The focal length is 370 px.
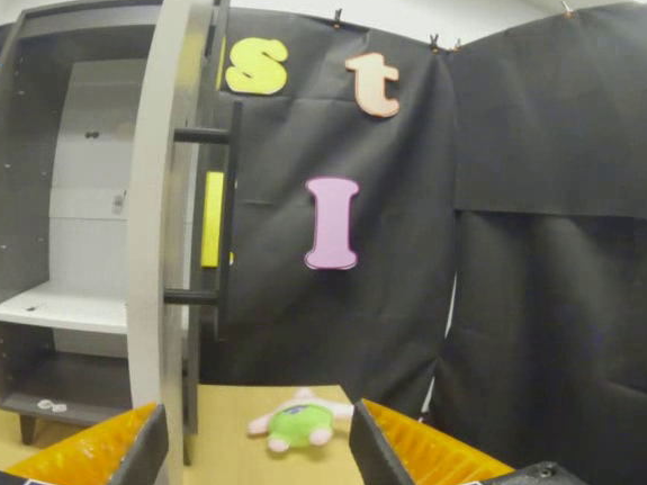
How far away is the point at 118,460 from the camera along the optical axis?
0.08 metres

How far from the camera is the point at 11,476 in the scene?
0.04 metres

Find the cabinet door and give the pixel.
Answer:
(167,228)

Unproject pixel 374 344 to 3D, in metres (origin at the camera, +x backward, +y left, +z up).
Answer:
(-0.942, -0.146, -0.311)

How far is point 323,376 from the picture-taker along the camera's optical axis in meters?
0.93

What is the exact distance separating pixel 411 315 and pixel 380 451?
0.89 metres

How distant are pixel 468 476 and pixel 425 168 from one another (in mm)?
916

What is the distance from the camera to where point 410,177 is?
0.91m

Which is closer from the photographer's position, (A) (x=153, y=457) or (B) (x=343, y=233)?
(A) (x=153, y=457)

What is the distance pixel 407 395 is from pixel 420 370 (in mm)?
100

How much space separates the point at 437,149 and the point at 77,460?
39.25 inches

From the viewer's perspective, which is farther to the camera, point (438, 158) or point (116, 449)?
point (438, 158)

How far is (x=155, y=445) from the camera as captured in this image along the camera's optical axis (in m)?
0.10

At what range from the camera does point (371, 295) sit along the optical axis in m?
0.92

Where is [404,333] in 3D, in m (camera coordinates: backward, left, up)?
(-0.956, -0.232, -0.279)

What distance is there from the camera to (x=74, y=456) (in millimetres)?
72

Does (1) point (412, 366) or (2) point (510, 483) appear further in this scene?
(1) point (412, 366)

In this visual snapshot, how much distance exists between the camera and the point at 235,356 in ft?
2.80
